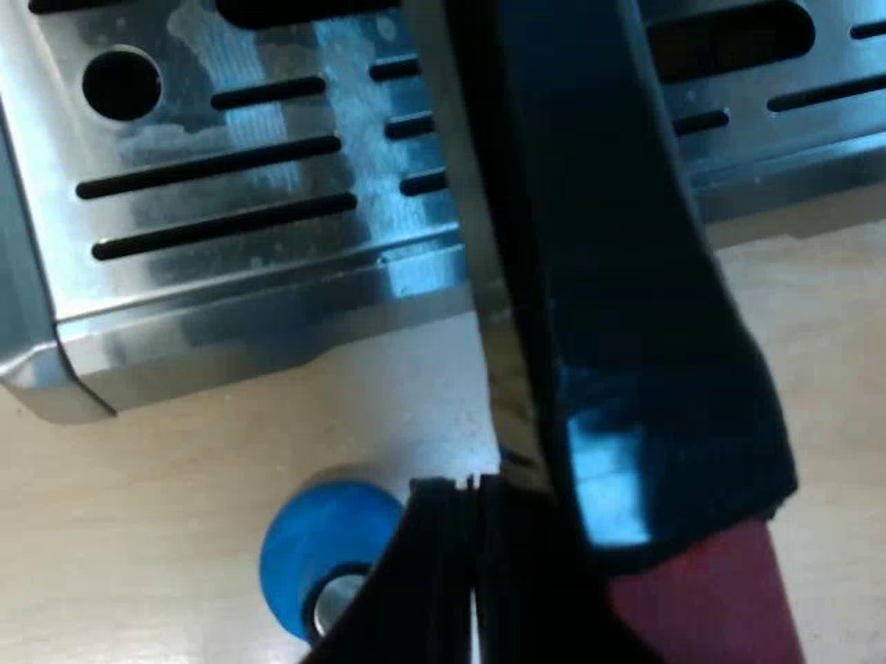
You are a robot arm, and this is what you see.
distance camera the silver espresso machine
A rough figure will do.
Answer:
Close to 0.21 meters.
